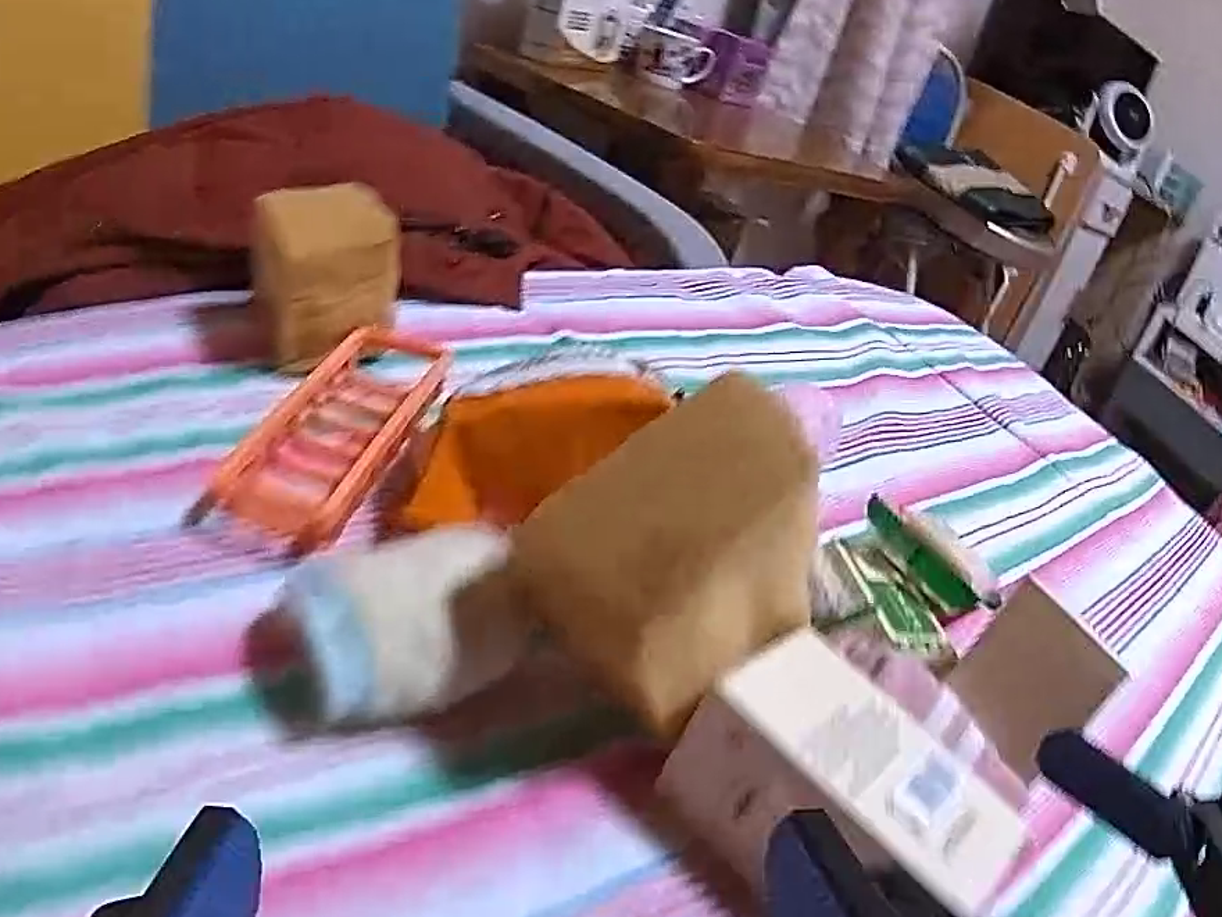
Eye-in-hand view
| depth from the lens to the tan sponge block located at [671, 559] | 8.0 inches |
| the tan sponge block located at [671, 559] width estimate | 3.3 inches |
